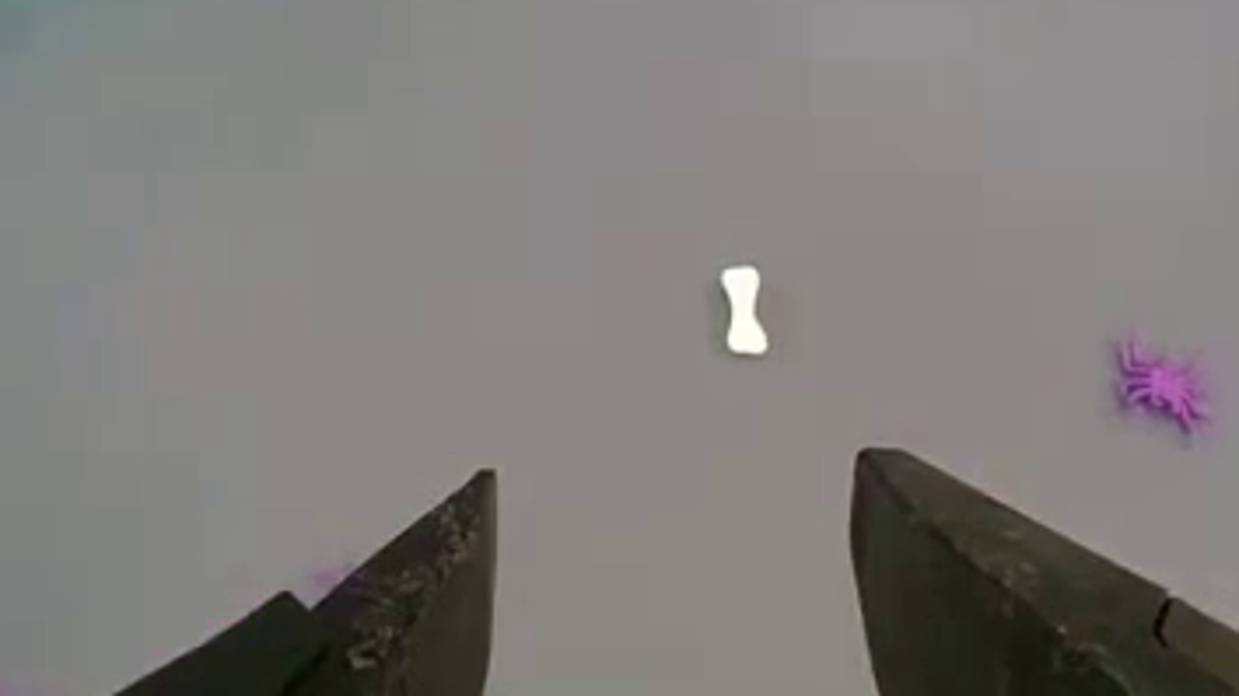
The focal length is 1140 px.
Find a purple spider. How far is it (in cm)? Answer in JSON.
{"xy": [1160, 382], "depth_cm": 28.5}
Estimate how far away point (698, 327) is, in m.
0.278
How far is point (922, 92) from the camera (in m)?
0.348
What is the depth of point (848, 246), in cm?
30.3
